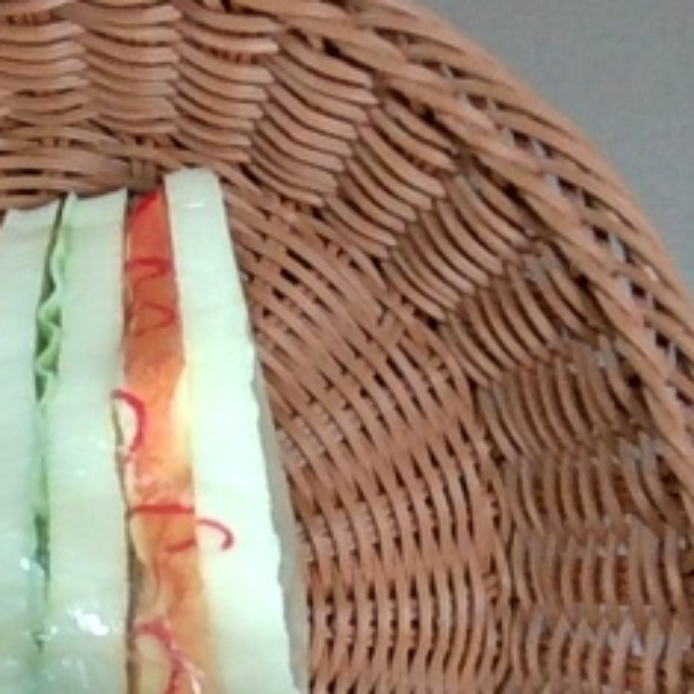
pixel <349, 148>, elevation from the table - 33 mm
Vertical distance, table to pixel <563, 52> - 0 mm
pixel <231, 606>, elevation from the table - 103 mm
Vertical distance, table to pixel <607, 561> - 39 mm
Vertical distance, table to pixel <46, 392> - 69 mm
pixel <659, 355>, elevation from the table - 58 mm
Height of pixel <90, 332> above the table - 60 mm
